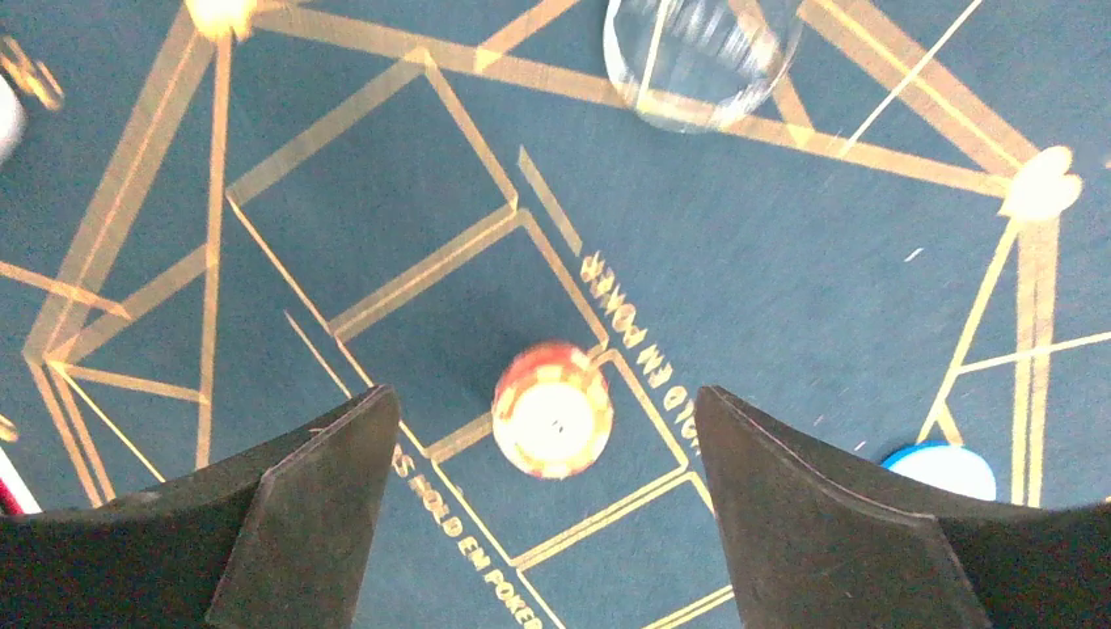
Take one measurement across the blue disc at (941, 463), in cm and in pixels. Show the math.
True size ≈ 4.6 cm
Opposite edges: (892, 448), (996, 480)
Size in pixels = √((996 − 892)² + (480 − 448)²) = 109 px
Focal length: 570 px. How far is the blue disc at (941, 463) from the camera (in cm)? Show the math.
Distance = focal length × true size / size in pixels = 570 × 4.6 / 109 = 24.1 cm
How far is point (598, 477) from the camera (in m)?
0.23
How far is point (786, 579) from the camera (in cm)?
9.3
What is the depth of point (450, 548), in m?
0.24
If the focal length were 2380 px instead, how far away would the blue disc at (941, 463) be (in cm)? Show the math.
Distance = focal length × true size / size in pixels = 2380 × 4.6 / 109 = 100.4 cm
